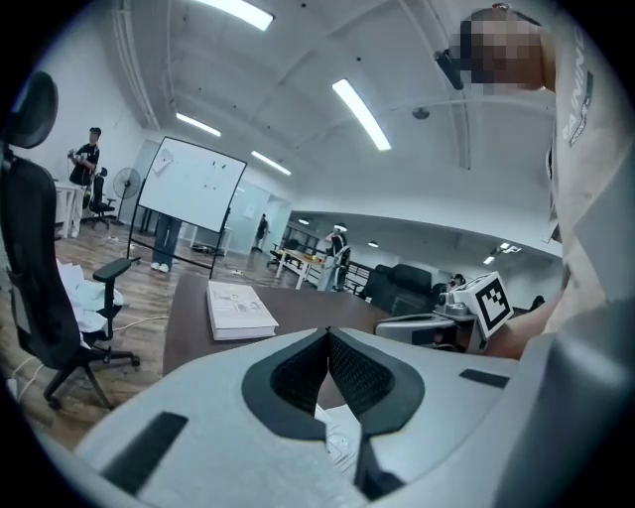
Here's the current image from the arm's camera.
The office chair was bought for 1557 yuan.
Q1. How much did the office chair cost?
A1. The office chair cost 1557 yuan.

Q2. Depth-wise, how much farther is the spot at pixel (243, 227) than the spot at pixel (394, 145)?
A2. 1.95 meters.

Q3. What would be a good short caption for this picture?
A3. Gripper's view of a busy workspace

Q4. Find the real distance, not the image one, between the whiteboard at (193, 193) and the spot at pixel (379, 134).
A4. 2.47 meters.

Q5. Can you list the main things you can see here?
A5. There are black gripper jaws, a white box or thick book on a brown table, office chairs, a whiteboard, a standing fan, ceiling lights and several people.

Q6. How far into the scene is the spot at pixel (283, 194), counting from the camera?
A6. 5.01 meters.

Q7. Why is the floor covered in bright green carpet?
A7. The floor isn't green carpet; it has a brown wood-look surface.

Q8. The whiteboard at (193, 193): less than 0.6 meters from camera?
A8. No.

